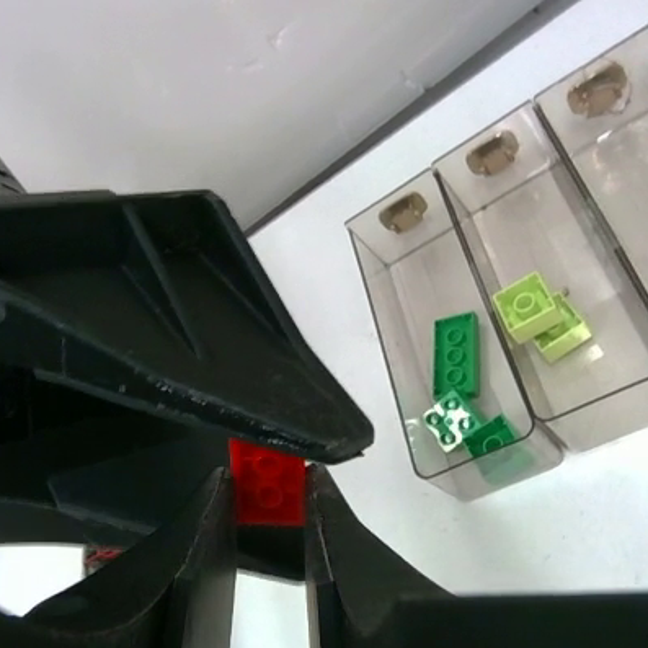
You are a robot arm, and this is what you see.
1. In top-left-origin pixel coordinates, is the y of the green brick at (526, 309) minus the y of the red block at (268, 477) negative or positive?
negative
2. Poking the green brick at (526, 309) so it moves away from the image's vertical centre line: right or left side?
left
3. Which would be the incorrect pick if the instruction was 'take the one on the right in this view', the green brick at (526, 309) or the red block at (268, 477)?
the red block
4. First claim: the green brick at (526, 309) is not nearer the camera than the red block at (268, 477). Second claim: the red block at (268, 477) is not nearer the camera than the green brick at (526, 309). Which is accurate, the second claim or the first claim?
the first claim
